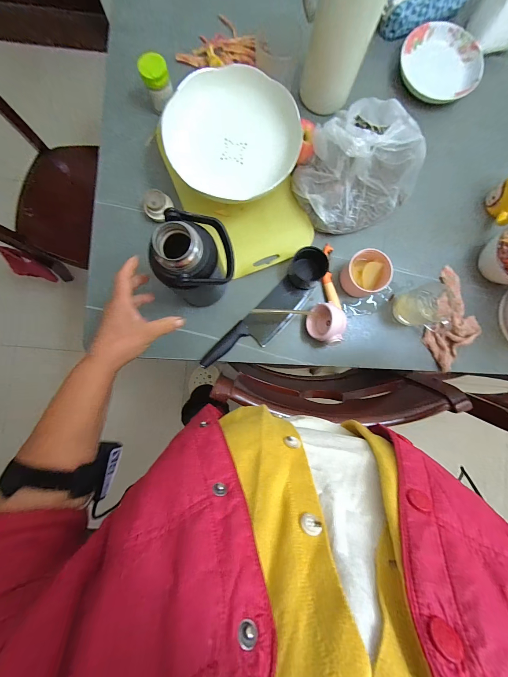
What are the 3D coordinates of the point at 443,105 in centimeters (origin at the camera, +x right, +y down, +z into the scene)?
(40.9, -50.4, 59.1)

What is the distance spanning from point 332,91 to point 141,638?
786 mm

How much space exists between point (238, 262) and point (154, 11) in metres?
0.575

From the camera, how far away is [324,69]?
50.4cm

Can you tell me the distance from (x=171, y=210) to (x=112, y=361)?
0.209 m

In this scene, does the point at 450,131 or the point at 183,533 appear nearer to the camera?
the point at 183,533

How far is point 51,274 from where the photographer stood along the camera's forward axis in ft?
3.896

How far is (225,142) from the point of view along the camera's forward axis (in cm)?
51.8

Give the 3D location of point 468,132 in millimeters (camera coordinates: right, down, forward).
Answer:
(457, -440, 583)

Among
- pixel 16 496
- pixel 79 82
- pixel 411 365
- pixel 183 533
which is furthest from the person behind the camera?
pixel 79 82

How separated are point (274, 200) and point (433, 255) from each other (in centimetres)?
35.8

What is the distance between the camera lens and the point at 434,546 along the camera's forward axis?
179 millimetres

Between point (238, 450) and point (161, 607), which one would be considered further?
point (238, 450)

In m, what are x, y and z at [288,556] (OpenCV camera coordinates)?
(0.023, 0.140, 0.176)

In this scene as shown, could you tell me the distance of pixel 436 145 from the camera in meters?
0.573

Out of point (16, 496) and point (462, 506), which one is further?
point (16, 496)

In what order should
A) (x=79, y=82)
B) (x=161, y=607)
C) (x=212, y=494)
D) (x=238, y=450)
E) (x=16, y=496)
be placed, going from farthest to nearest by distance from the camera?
(x=79, y=82) → (x=16, y=496) → (x=238, y=450) → (x=212, y=494) → (x=161, y=607)

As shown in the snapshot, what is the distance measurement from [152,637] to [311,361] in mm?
466

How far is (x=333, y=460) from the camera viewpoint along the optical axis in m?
0.255

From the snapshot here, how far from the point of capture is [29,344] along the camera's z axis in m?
1.512

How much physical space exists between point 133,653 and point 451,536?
0.665 feet

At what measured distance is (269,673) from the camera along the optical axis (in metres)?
0.131

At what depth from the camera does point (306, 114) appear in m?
0.593
